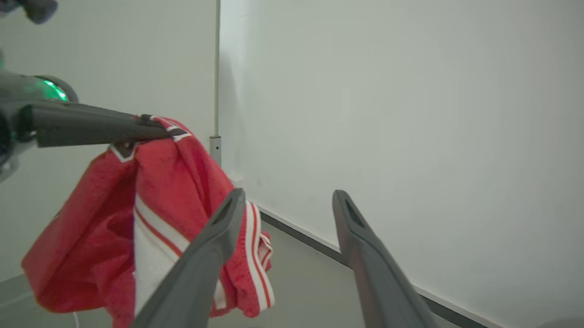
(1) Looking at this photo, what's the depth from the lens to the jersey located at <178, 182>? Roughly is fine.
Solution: Somewhere near 15 cm.
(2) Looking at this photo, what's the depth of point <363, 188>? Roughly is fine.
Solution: Somewhere near 74 cm.
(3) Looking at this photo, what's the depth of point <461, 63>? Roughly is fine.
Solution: Somewhere near 51 cm.
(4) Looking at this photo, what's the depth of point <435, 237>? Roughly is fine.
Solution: Somewhere near 64 cm.
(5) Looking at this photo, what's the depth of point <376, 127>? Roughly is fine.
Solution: Somewhere near 67 cm.
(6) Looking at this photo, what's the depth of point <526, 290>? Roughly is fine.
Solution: Somewhere near 54 cm.
